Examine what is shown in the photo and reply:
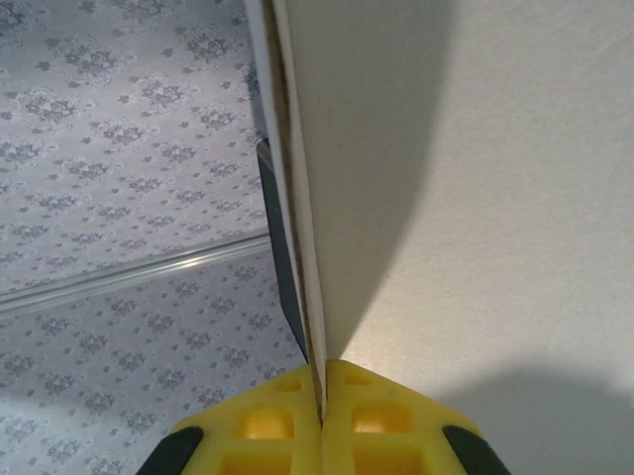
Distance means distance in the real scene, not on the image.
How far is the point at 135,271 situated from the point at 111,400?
0.255m

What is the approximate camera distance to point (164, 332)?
31.03 inches

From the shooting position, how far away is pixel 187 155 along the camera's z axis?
609mm

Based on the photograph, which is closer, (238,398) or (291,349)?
(238,398)

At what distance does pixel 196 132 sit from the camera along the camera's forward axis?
1.881ft

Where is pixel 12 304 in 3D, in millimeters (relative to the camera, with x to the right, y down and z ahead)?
(-607, 132, 760)

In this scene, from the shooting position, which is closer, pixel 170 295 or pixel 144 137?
pixel 144 137

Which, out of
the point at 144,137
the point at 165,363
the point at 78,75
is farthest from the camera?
the point at 165,363

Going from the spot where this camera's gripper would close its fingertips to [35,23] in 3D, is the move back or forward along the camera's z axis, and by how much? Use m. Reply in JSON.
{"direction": "forward", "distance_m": 0.288}

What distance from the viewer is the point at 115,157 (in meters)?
0.561

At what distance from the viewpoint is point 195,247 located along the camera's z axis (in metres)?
0.853

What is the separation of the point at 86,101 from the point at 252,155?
259 mm

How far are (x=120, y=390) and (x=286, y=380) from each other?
78.7 centimetres

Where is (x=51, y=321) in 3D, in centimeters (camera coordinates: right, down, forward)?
(-53.9, 16.8, 77.2)

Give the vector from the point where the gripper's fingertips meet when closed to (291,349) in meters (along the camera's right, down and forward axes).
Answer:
(-0.056, 0.196, 0.704)

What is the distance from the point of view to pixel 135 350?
76.5cm

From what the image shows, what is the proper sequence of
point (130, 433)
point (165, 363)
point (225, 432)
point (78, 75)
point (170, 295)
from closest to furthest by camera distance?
1. point (225, 432)
2. point (78, 75)
3. point (130, 433)
4. point (165, 363)
5. point (170, 295)

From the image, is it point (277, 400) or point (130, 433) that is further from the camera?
point (130, 433)

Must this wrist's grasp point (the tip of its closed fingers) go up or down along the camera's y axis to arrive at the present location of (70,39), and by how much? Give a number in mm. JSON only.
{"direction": "up", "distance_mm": 245}

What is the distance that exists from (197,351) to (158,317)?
11.2cm

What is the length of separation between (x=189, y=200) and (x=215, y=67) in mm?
284

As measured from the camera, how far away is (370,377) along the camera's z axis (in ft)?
0.268

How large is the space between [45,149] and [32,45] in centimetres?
15.4

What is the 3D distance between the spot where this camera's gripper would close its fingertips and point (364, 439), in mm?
34

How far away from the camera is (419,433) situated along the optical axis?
61mm

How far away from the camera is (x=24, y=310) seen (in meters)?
0.770

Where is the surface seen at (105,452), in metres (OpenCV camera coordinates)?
(-0.376, 0.380, 0.676)
